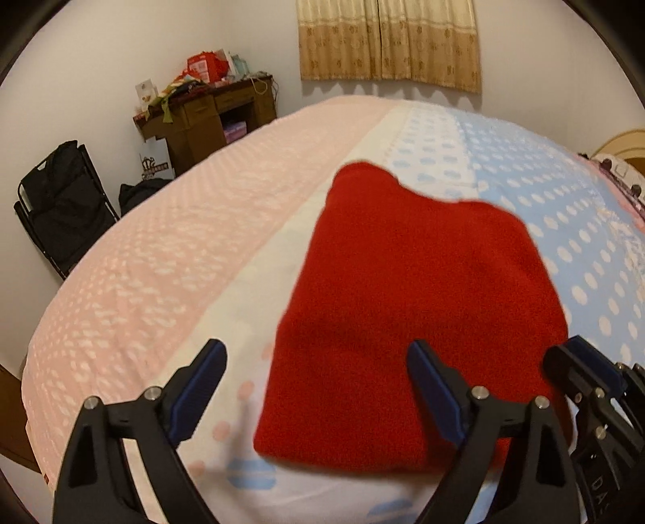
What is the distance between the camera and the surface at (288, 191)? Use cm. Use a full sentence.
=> The camera sees the surface at (288, 191) at a depth of 32 cm.
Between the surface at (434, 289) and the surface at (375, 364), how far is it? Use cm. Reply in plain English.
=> Straight-line distance, the surface at (375, 364) to the surface at (434, 289): 6 cm.
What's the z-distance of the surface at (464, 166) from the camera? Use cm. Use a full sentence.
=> Measured from the camera, the surface at (464, 166) is 35 cm away.
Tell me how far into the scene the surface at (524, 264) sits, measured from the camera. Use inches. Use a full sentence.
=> The estimated depth of the surface at (524, 264) from the camera is 6 in.
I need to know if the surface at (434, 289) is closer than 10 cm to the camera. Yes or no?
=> no
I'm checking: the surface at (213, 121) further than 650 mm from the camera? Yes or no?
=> yes
